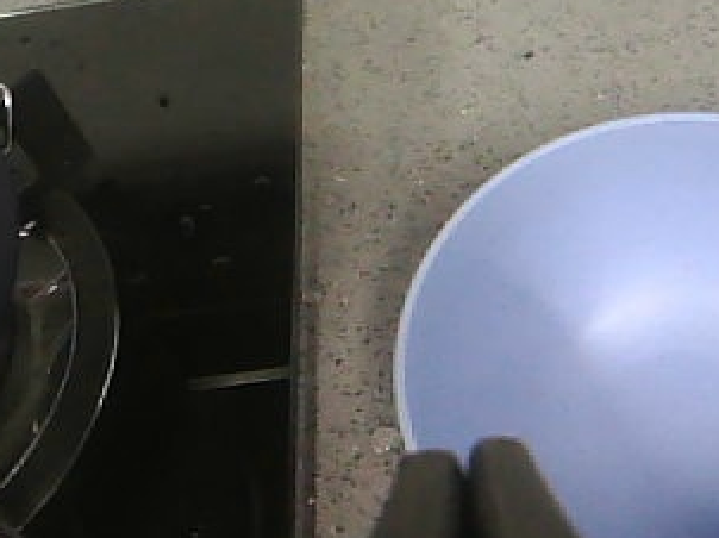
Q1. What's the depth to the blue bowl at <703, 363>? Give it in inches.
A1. Somewhere near 14.1 inches.

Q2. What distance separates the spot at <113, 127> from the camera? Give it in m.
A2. 0.469 metres, roughly.

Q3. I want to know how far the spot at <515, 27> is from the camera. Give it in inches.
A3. 18.0 inches, roughly.

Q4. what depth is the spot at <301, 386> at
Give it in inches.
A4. 15.6 inches from the camera.

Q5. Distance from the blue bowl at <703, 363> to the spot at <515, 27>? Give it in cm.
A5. Close to 16.8 centimetres.

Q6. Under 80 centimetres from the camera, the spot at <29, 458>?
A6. yes

